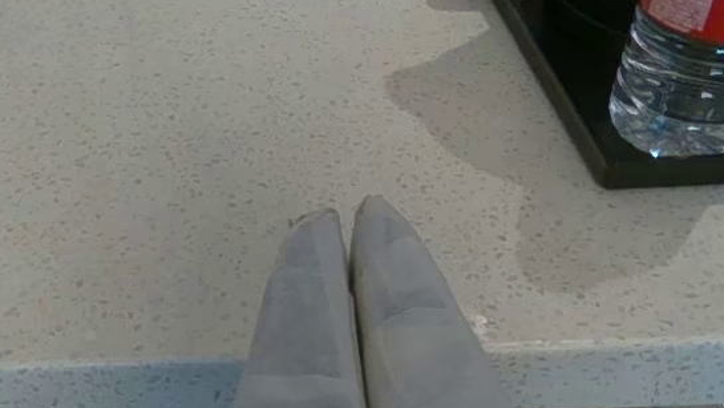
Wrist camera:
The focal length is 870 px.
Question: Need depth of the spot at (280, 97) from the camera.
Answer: about 442 mm

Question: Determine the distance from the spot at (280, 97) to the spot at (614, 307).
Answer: about 196 mm

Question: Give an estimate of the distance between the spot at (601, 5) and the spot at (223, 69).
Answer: about 205 mm

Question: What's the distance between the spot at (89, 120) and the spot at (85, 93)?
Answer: about 25 mm

